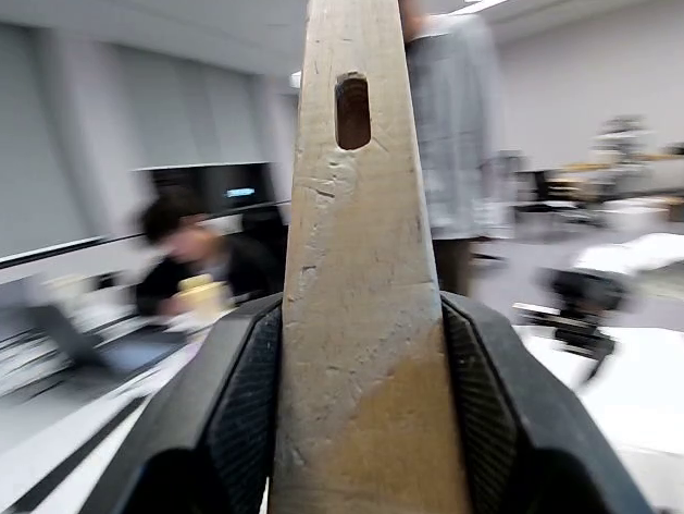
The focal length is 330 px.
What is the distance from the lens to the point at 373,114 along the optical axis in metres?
0.096

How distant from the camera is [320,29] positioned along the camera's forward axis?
0.111 metres

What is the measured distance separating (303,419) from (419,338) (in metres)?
0.031

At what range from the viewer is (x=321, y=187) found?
91mm

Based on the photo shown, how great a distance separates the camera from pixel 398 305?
0.251 feet

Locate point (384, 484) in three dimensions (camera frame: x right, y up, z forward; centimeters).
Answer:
(0.9, -4.6, 6.4)

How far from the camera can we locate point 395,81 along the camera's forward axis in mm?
99

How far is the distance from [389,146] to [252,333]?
6.1 centimetres

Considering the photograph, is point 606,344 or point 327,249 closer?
point 327,249

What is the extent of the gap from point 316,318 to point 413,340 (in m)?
0.023

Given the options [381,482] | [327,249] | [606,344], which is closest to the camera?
[381,482]

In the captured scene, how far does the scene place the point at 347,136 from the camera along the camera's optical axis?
10.1 cm

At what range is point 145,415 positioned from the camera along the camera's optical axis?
0.055 metres

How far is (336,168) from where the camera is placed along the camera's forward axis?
0.303ft

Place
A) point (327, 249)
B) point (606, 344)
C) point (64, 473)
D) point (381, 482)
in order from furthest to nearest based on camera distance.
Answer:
1. point (64, 473)
2. point (606, 344)
3. point (327, 249)
4. point (381, 482)

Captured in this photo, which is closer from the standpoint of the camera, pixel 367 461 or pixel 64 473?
pixel 367 461

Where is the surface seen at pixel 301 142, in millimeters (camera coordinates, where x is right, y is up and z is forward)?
(-12, 33, 99)

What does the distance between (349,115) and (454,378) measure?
8.1 centimetres

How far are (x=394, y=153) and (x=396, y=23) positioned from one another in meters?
0.048

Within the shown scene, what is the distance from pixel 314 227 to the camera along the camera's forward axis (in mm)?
88

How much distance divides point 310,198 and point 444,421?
6.3 centimetres

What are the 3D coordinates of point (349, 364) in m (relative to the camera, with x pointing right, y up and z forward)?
(0.002, -0.024, 0.073)

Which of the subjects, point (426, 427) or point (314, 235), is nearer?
point (426, 427)
